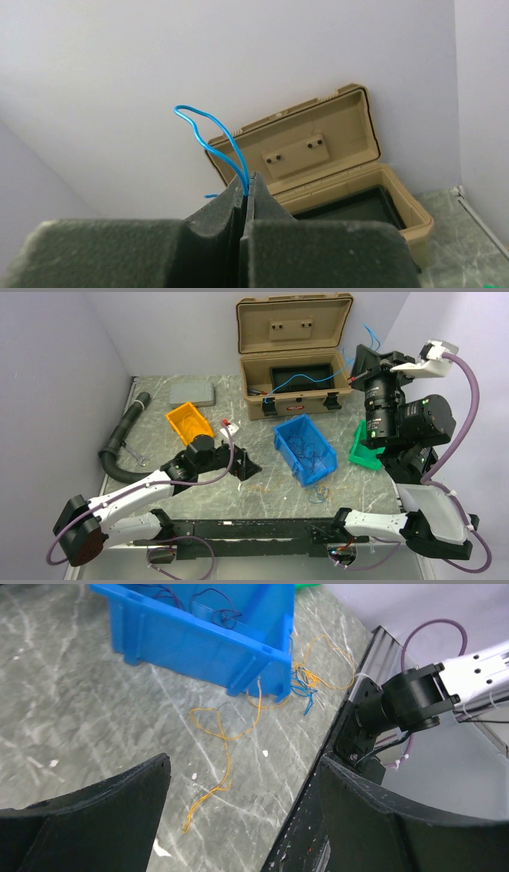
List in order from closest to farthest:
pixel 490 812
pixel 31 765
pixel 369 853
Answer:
pixel 369 853
pixel 31 765
pixel 490 812

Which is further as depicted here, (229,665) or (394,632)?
(394,632)

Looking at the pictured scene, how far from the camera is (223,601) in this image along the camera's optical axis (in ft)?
1.273

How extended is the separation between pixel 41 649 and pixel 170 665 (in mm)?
137

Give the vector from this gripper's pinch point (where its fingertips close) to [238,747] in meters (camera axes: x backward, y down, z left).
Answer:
(-0.205, 0.008, 0.015)

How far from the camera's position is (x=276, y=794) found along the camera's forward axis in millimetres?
357

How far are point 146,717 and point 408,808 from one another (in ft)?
0.974

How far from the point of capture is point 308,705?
43.6cm

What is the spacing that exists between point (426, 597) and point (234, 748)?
0.527m

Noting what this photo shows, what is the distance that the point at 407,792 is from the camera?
1.552 ft

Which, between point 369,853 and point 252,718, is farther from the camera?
point 252,718

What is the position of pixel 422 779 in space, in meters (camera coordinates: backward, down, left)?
(-0.506, 0.098, -0.333)

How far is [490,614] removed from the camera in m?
0.507

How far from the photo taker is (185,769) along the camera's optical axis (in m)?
0.313

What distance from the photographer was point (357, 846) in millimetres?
90

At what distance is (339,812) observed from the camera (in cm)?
10.9

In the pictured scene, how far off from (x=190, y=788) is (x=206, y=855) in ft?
0.258

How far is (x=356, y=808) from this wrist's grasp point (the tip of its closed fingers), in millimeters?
73

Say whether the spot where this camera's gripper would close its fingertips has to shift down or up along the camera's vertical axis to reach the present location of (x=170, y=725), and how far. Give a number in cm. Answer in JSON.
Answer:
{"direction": "up", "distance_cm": 2.3}

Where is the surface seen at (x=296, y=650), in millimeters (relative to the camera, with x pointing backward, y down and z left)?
(-467, -143, -78)

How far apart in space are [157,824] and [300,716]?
1.060 ft

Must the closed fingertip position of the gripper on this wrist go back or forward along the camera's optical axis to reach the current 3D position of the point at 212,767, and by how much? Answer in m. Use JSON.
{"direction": "forward", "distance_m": 0.180}

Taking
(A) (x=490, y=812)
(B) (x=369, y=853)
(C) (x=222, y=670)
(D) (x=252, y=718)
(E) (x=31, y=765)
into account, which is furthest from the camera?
(A) (x=490, y=812)

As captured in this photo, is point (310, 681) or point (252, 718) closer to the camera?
point (252, 718)

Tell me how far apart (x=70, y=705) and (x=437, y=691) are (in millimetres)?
450

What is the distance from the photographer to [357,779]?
0.105 meters

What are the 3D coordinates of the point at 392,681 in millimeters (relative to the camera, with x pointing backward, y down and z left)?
(-375, -69, -203)
